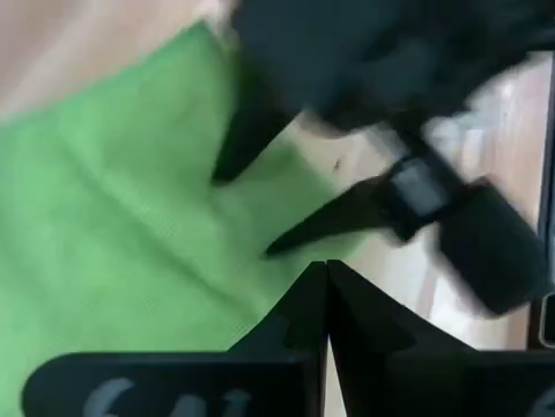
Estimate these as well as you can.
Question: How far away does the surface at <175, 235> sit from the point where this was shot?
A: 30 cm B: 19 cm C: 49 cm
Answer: B

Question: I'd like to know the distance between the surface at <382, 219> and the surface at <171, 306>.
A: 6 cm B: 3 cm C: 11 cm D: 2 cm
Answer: C

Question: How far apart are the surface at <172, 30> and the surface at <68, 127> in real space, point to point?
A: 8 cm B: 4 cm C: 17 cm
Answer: A

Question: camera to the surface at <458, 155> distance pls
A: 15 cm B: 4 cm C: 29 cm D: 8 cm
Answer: C

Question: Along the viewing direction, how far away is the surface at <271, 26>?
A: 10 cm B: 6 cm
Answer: A

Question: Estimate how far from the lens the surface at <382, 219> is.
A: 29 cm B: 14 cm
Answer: B

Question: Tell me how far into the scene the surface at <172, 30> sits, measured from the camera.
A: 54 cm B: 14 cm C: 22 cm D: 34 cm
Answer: C

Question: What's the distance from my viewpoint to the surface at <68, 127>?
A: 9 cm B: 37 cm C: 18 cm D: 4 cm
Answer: C

